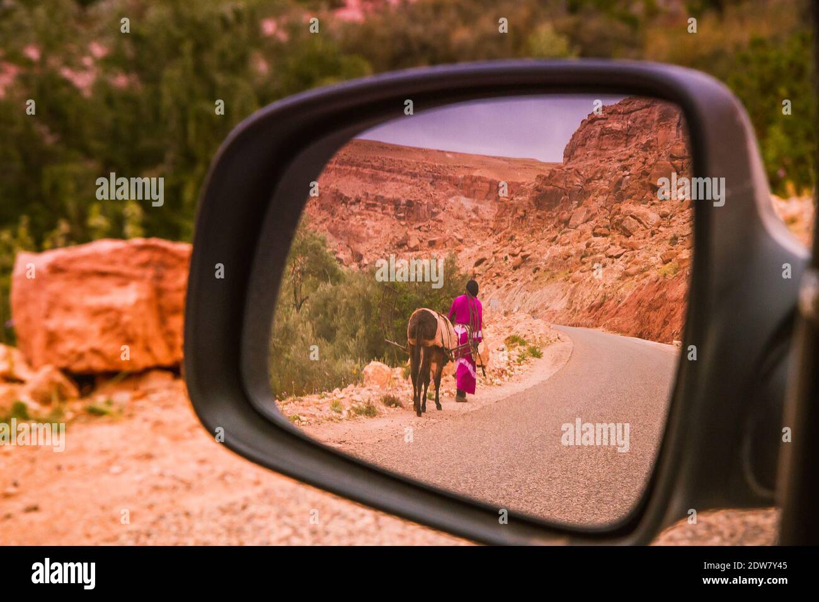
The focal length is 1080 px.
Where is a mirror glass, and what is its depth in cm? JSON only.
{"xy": [498, 298], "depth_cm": 33.3}
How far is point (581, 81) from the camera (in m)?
0.344
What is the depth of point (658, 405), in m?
0.310
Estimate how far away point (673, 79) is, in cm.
31.6
